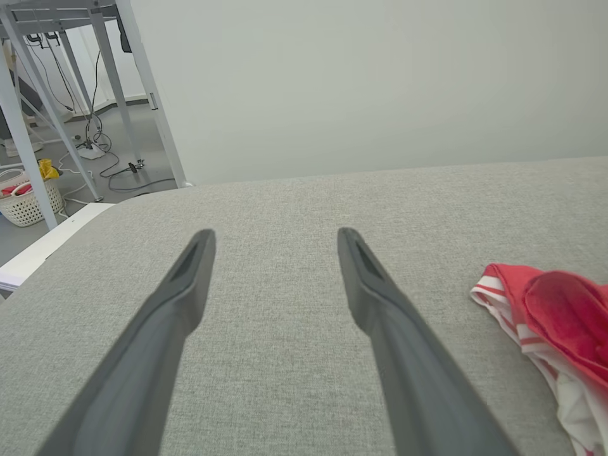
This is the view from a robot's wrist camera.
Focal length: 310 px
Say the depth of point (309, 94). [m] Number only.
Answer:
0.58
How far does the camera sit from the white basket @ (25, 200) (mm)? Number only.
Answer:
1071
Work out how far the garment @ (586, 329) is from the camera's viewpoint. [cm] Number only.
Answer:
18
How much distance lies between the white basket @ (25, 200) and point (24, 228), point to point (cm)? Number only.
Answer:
19
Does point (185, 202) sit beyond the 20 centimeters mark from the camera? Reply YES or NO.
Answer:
YES
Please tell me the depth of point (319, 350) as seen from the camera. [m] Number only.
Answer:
0.21
